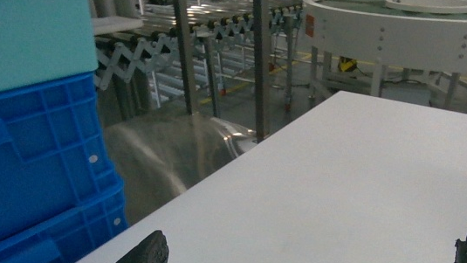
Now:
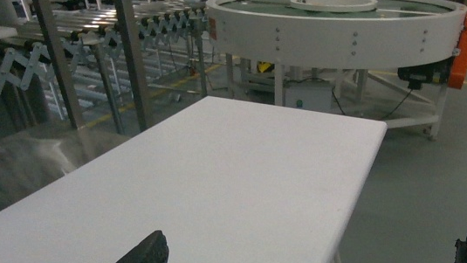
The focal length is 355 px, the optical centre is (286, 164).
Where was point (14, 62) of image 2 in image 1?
[143, 51]
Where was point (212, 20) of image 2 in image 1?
[311, 18]
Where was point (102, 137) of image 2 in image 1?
[216, 124]
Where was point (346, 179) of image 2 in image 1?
out of view
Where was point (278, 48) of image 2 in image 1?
[381, 48]
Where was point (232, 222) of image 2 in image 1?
[425, 213]
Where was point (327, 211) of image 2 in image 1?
out of view
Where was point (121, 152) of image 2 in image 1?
[282, 138]
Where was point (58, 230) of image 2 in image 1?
[260, 204]
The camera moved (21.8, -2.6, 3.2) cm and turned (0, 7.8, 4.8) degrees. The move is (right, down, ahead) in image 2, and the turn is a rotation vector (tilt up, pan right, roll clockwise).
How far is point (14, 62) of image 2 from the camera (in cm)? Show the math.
In image 1: (143, 51)
Lens distortion: small
Without the rotation = (143, 51) rotated by (0, -7.8, -4.8) degrees = (73, 58)
Disparity in x = 73 - 14 = 59 px
Pixels from centre = 73 - 286 = -213 px
Depth = (focal length * move right - pixels from centre * move ahead) / disparity = (355 * 21.8 - (-213) * 3.2) / 59 = (7739 - (-681.6)) / 59 = 8420.6 / 59 = 142.7 cm
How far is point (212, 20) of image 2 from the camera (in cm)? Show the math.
In image 1: (311, 18)
Lens distortion: small
Without the rotation = (311, 18) rotated by (0, -7.8, -4.8) degrees = (250, 18)
Disparity in x = 250 - 212 = 38 px
Pixels from centre = 250 - 286 = -36 px
Depth = (focal length * move right - pixels from centre * move ahead) / disparity = (355 * 21.8 - (-36) * 3.2) / 38 = (7739 - (-115.2)) / 38 = 7854.2 / 38 = 206.7 cm
